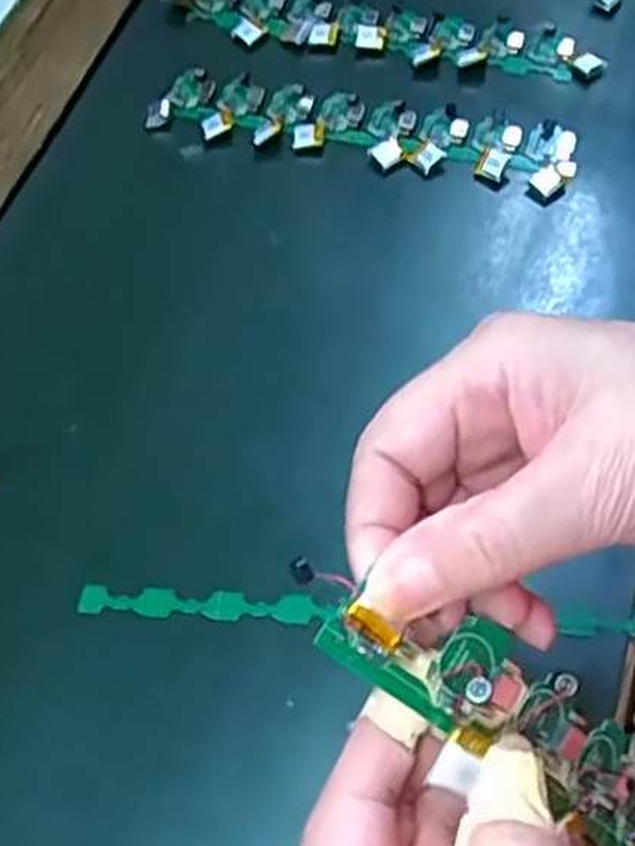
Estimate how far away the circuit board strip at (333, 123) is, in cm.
49.5
